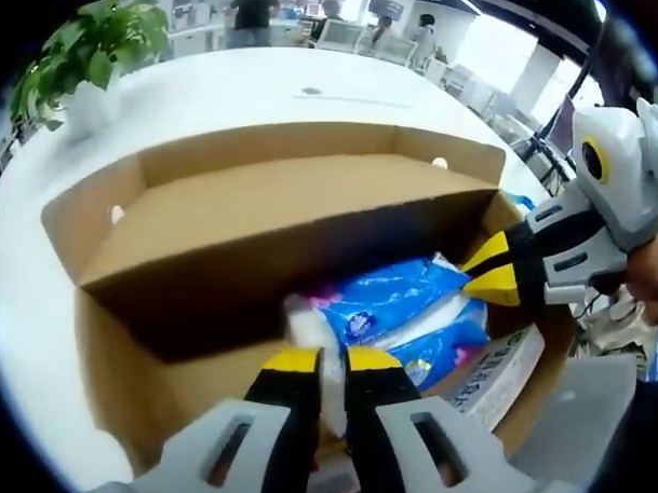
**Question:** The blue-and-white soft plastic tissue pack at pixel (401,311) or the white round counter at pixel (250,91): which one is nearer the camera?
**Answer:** the blue-and-white soft plastic tissue pack

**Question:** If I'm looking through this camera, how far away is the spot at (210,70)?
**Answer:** 404 mm

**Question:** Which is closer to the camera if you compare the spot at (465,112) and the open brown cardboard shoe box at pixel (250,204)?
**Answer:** the open brown cardboard shoe box at pixel (250,204)

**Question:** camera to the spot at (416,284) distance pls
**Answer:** 142 mm

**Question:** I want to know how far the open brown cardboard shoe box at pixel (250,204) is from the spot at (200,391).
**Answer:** 126 mm

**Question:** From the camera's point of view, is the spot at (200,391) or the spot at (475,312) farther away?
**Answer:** the spot at (475,312)

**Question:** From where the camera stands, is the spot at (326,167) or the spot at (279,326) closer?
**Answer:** the spot at (279,326)

